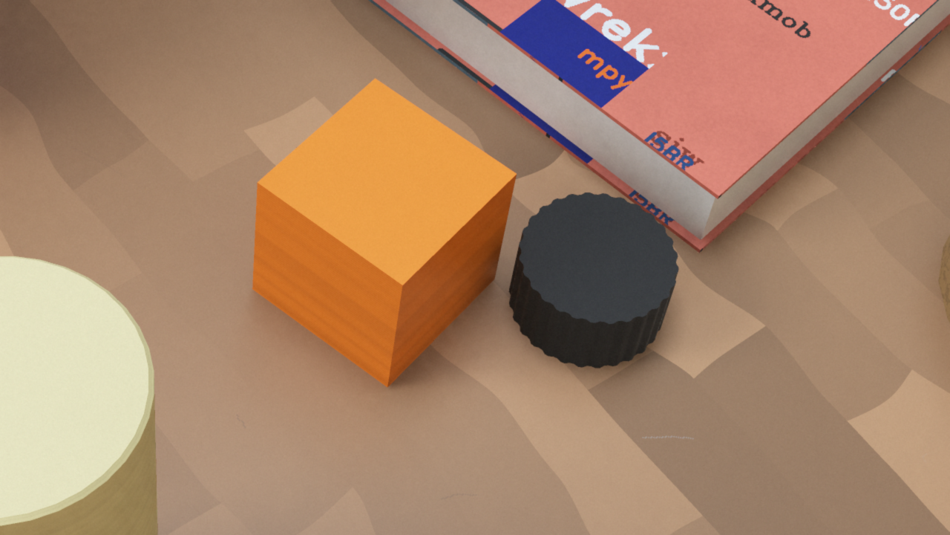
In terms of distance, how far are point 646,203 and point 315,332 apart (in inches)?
2.96

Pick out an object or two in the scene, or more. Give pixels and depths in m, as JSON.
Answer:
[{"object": "cap", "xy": [592, 279], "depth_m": 0.392}]

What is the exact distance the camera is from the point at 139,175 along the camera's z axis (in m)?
0.41

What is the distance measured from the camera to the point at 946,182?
436mm

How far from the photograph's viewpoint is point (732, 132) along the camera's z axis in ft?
1.35

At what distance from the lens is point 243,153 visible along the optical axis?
0.42 metres

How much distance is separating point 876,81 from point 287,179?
5.67 inches

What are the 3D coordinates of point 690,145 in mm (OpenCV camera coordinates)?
(43, -24, 409)

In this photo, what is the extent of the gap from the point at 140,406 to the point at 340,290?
103mm

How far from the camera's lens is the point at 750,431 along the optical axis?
1.293 feet

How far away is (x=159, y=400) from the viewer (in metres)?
0.38

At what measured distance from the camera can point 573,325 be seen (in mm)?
388

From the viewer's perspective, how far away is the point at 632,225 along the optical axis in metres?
0.40

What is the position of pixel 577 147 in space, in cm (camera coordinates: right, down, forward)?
(2.1, -2.5, 42.9)

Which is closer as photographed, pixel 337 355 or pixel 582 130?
pixel 337 355

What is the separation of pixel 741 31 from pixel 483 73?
5.4cm
